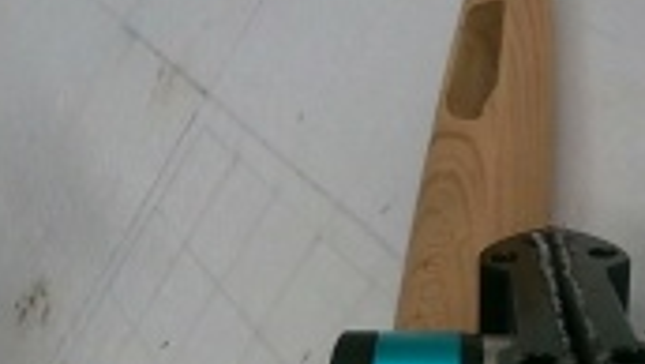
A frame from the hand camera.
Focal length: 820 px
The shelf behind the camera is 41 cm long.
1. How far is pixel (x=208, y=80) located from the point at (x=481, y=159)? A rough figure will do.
I get 123 millimetres.
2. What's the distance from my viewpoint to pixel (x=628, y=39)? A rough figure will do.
It's about 128 millimetres away.
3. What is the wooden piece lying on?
It is lying on a white surface with faint lines.
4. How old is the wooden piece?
Can't tell from the photo.
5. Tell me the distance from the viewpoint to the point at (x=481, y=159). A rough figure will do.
I'd say 108 millimetres.
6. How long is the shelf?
The shelf is 41 cm long.
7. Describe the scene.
A long piece of light brown wood with a rounded recess lies on a white surface marked with faint lines and a few smudges. A black gripper with a teal section reaches in from the bottom right.
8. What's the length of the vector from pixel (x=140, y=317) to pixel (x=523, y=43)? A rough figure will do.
Roughly 119 millimetres.
